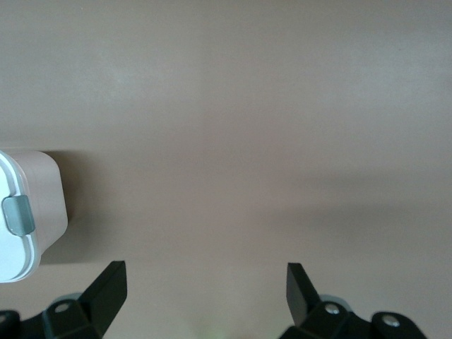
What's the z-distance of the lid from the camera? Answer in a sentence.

Relative to the camera, the lid sits at a depth of 44.6 cm.

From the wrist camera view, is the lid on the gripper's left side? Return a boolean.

True

